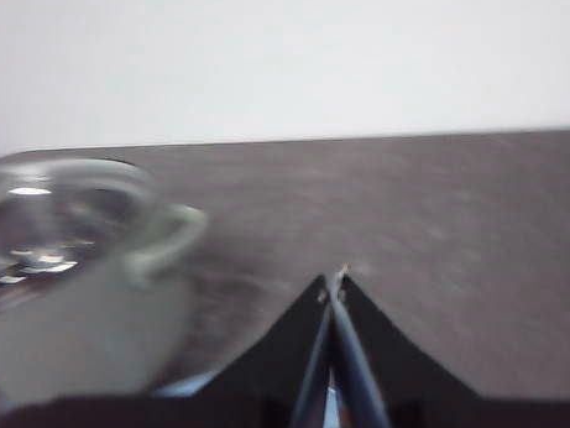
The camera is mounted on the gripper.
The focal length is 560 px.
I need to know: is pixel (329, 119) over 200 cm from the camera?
no

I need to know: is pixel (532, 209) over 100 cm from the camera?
no

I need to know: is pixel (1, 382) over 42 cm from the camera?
no

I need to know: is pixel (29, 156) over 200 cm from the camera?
no

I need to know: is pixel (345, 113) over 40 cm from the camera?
yes

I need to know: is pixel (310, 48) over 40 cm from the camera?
yes

